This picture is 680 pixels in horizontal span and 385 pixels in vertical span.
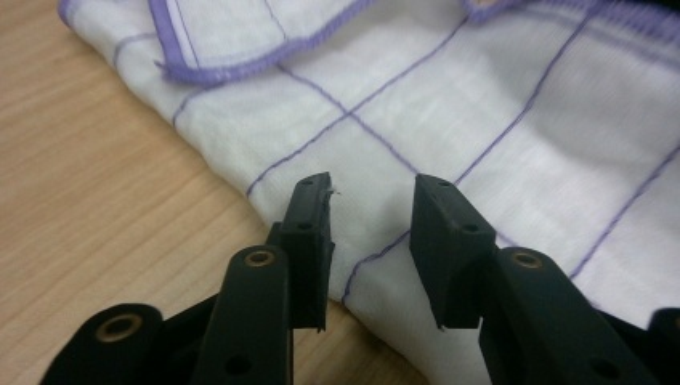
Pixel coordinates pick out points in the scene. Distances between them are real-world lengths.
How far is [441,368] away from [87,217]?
4.84 inches

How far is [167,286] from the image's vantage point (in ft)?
0.357

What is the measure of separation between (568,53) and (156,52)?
16.3 cm

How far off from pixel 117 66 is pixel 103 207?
0.064 metres

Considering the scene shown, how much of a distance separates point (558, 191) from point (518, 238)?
34mm

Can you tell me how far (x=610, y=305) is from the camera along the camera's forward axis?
9.6 centimetres

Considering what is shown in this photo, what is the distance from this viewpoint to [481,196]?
0.396ft

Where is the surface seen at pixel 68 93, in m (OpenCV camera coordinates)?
(-0.118, -0.043, 0.149)

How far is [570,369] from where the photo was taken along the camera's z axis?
0.143 ft

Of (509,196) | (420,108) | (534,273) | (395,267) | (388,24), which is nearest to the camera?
(534,273)

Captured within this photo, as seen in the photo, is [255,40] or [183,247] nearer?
[183,247]

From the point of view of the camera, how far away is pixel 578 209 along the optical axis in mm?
118

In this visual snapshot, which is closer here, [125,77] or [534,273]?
[534,273]

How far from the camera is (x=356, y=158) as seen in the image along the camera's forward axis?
0.425 feet

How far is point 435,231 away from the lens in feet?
0.260

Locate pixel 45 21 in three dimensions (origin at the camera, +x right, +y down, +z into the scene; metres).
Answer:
(-0.147, -0.086, 0.173)

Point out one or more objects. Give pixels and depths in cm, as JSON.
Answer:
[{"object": "cloth", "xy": [480, 121], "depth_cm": 13.7}]

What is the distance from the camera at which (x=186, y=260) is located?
0.113 metres
